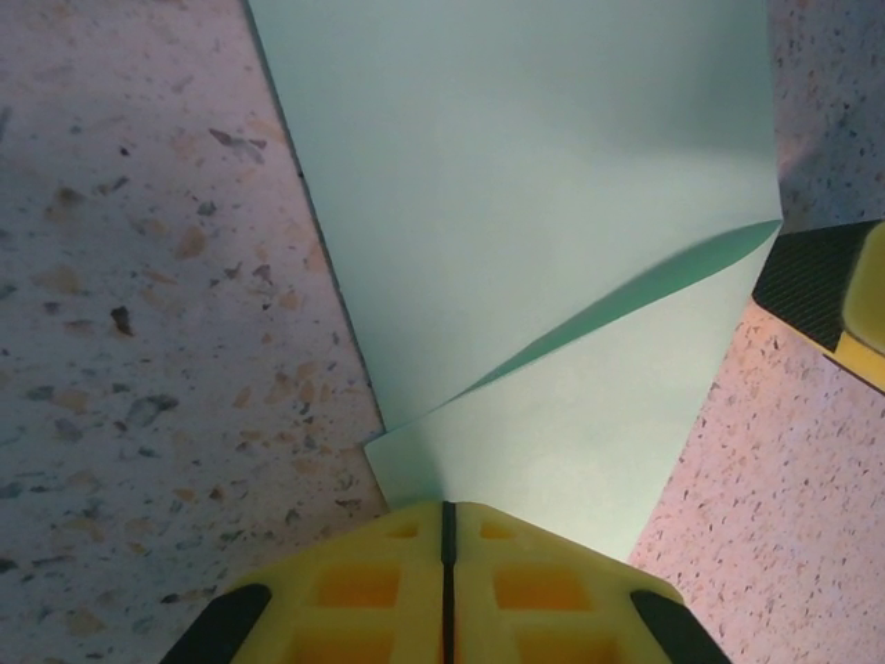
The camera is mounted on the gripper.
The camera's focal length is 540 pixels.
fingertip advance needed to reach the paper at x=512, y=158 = 2.4 centimeters
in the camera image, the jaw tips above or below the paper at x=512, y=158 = below
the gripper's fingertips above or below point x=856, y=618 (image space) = above
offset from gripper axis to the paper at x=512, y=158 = right by 1.0 centimeters, then up by 5.8 centimeters
